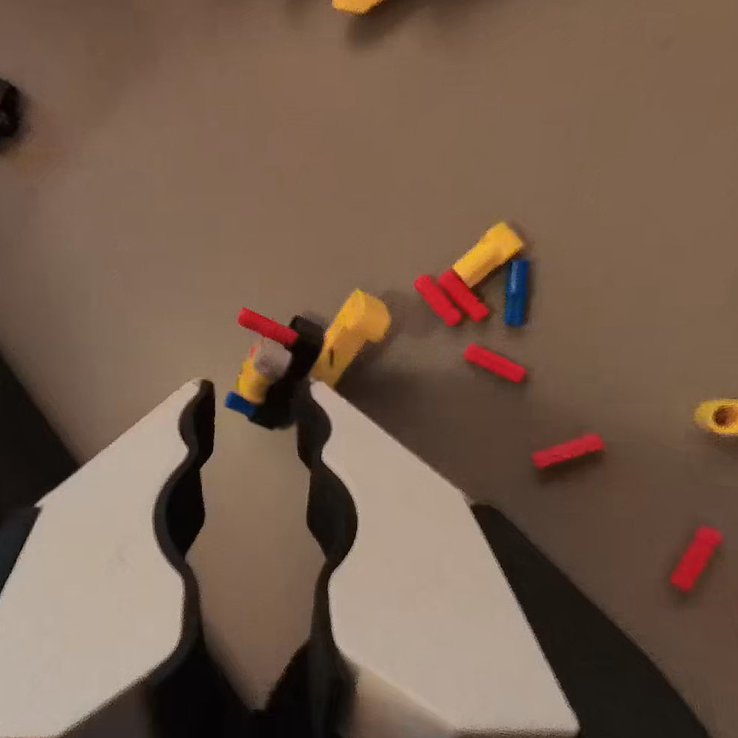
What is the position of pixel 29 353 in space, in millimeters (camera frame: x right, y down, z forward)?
(-118, -5, 195)

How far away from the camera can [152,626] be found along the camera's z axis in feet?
0.222

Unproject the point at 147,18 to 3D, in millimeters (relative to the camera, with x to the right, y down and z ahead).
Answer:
(-70, -105, 192)

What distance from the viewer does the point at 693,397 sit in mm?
155

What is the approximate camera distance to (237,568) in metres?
0.175

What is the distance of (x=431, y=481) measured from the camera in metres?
0.101

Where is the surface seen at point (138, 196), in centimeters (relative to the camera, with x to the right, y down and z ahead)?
(-7.4, -5.3, 18.9)

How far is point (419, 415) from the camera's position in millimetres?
167

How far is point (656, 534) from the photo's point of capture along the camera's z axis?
6.06 inches

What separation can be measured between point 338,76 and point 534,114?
0.172 feet

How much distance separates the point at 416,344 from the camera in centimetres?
16.9

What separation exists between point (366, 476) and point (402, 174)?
0.324 feet

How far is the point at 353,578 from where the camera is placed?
0.079m

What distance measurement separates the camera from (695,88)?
0.160 metres
